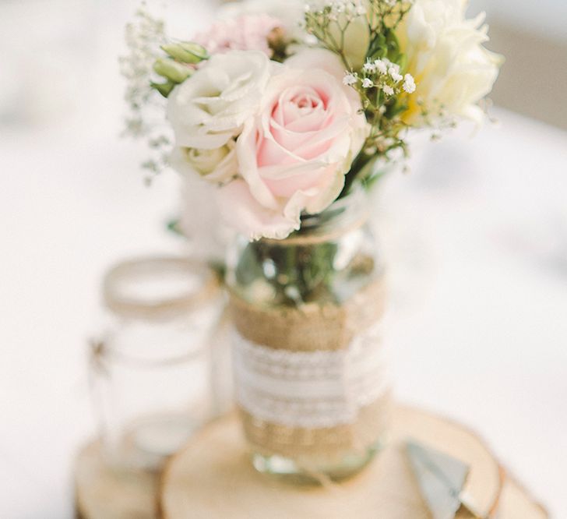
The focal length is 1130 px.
- How far is the blurred glass jar at (159,359) from the pink rose at (295,147) in cm? Return JSON.
- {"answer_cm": 25.4}
- Check whether the distance from the camera to the baby's breath sprig at (150,79) is below 30 centimetres. Return JSON.
- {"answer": false}
- Could you check if the white lace trim at (311,381) is closer to the camera than 40 centimetres? Return JSON.
- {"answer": false}
- Give the depth of the blurred glass jar at (159,359) relative to the camera. Give it in cm. Return JSON.
- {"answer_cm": 76.8}
- Which one is less deep in the scene, the glass mason jar at (311,346) or the pink rose at (295,147)? Return JSON.
- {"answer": "pink rose"}
- From the camera, how far is the second wood slice at (360,498) in cm? Return JSON.
- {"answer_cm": 69.0}
- Can you tell if the surface at (390,116) is more than 100 centimetres away from the camera? Return JSON.
- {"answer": false}
- Depth estimate for the surface at (223,186), please. Give it in cm. Return JSON.
- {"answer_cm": 58.9}
